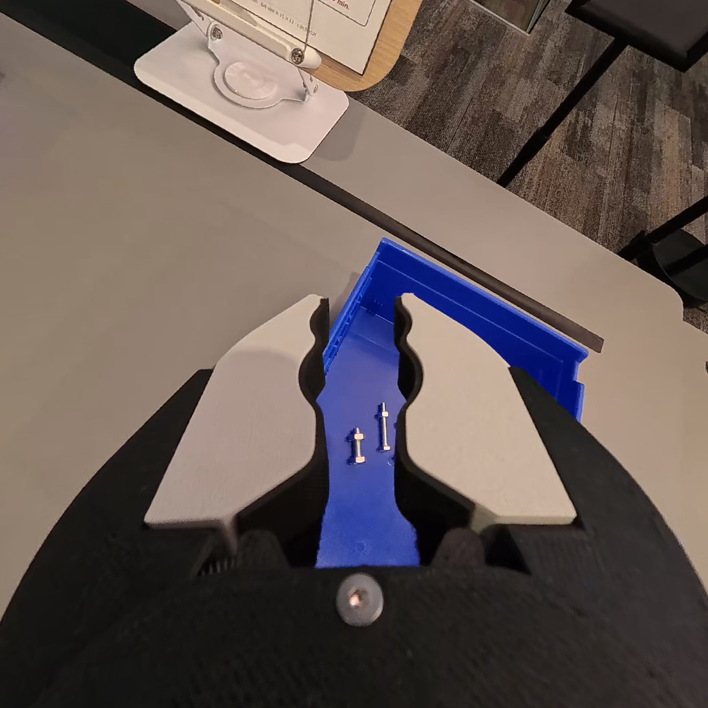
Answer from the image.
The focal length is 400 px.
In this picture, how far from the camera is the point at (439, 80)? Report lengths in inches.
69.1 in
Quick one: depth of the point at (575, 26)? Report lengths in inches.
91.0 in
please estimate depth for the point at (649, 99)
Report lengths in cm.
221.3 cm
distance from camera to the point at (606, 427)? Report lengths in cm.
45.7 cm
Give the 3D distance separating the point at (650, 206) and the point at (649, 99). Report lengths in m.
0.960 m
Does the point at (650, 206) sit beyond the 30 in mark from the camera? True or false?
True
